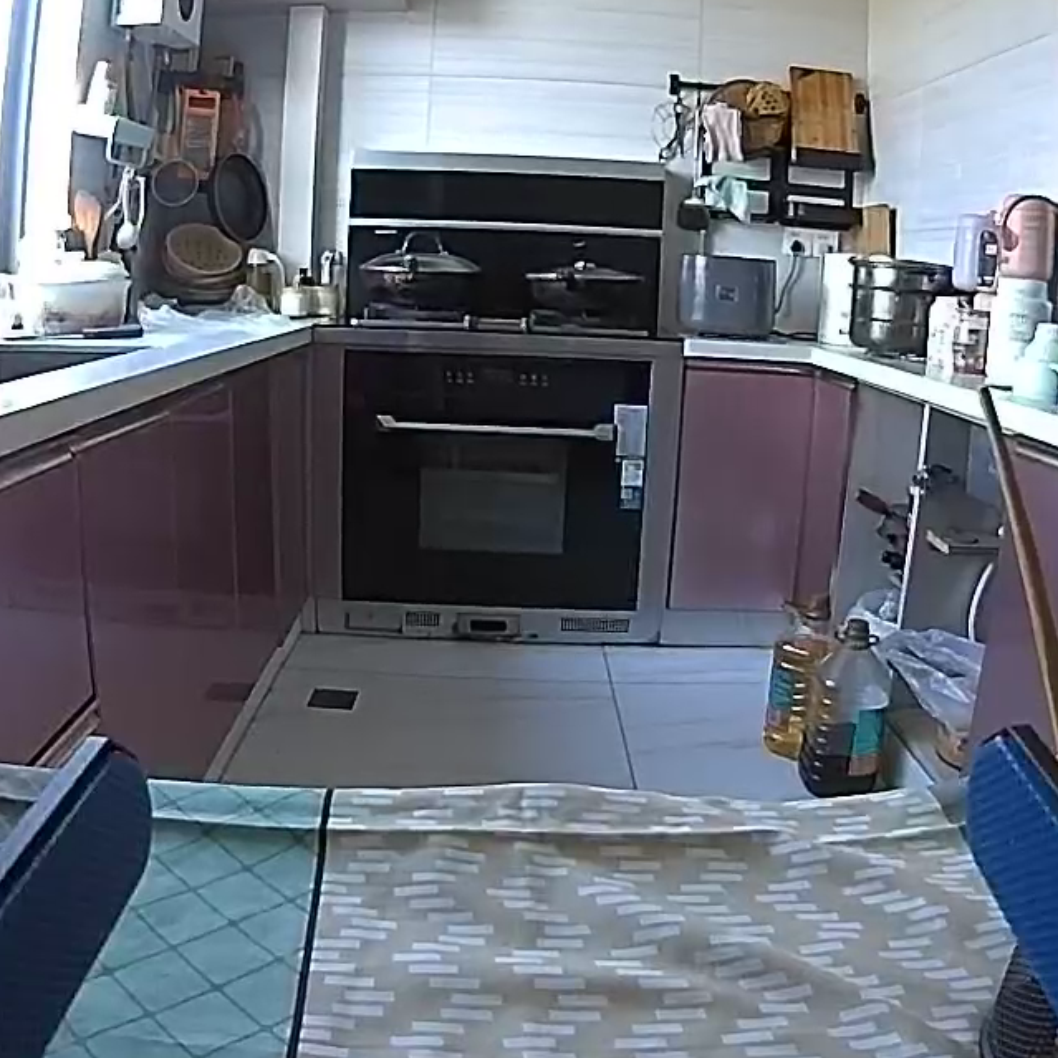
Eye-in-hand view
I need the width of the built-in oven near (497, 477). 89 cm
